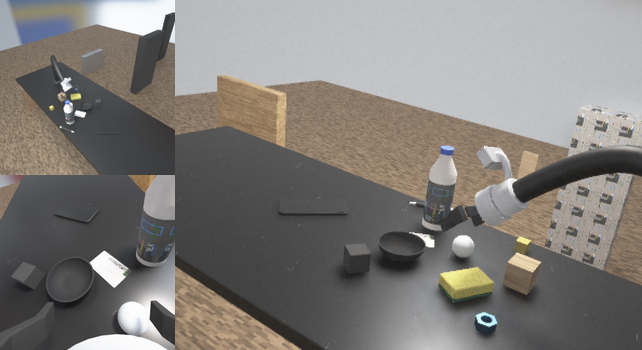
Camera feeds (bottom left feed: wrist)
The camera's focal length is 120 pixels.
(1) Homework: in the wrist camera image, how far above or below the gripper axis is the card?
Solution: 0.017 metres up
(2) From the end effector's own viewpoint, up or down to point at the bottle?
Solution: up
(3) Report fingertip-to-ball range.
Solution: 0.058 metres
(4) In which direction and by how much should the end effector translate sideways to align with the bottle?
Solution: 0.081 metres to the right
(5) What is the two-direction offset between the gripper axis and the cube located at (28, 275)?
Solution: 0.145 metres to the left, 0.007 metres up
